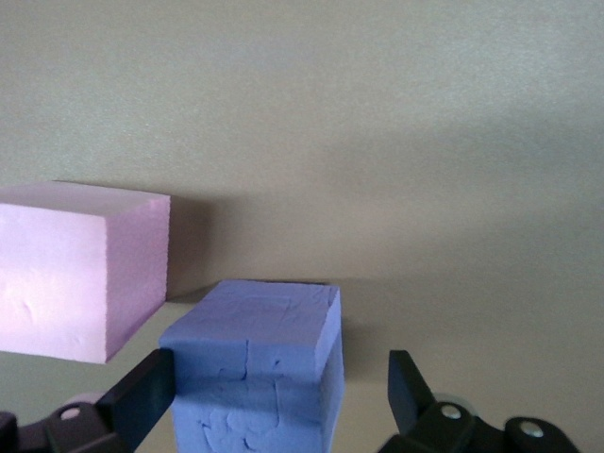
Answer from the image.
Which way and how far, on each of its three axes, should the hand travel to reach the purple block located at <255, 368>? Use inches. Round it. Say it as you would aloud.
Left zero inches, up zero inches and back one inch

